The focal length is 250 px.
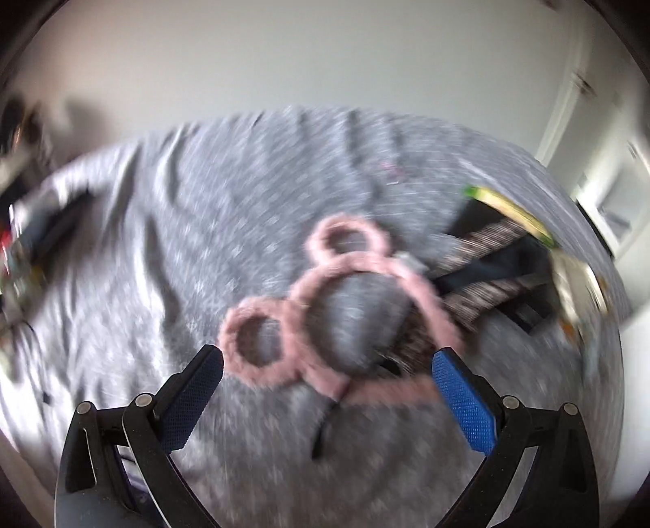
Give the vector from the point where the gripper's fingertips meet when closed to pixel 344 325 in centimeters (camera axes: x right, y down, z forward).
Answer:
(1.3, 0.2, 5.1)

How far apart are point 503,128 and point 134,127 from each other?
96.2 centimetres

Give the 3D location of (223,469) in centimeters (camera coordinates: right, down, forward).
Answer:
(-6.8, 13.1, 11.9)

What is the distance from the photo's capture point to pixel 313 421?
14.1cm

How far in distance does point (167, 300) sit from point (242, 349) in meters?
0.094

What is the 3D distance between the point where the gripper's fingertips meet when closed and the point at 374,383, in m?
0.055

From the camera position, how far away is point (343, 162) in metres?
0.302

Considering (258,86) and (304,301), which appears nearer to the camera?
(304,301)

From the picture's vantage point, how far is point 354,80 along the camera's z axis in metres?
0.411

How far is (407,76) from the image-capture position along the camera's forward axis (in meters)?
0.389

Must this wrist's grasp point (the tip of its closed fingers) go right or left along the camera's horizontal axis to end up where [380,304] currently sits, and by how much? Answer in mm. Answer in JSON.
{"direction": "right", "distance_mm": 42}

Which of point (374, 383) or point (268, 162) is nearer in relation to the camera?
point (374, 383)

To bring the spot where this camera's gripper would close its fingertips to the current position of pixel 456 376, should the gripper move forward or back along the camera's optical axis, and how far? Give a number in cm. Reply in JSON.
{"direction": "back", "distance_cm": 4.9}

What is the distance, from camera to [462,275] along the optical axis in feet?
0.660

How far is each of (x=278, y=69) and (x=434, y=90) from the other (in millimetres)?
343

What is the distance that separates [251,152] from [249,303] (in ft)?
0.820

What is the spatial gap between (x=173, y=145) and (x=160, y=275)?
318mm

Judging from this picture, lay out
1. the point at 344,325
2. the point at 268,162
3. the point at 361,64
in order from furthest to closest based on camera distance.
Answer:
the point at 361,64
the point at 268,162
the point at 344,325

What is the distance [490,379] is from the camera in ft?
0.497

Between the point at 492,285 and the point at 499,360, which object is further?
the point at 492,285

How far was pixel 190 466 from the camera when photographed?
0.117 metres

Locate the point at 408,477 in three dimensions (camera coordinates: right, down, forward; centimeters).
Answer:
(5.3, 13.1, 11.4)

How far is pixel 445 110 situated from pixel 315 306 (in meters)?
0.554

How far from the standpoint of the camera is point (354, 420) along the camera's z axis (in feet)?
0.462

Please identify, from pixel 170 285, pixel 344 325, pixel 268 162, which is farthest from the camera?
pixel 268 162

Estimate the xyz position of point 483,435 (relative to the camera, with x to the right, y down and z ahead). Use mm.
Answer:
(49, 50, 54)

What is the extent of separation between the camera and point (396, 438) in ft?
0.433
